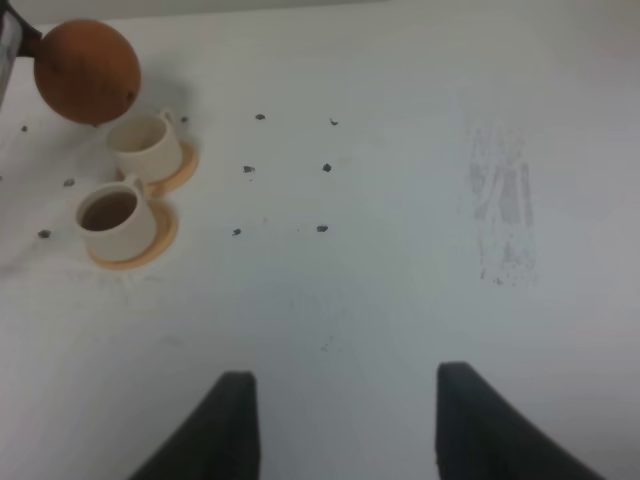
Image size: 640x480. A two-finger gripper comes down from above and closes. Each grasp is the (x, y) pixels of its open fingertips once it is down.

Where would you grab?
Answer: [[75, 253], [164, 207]]

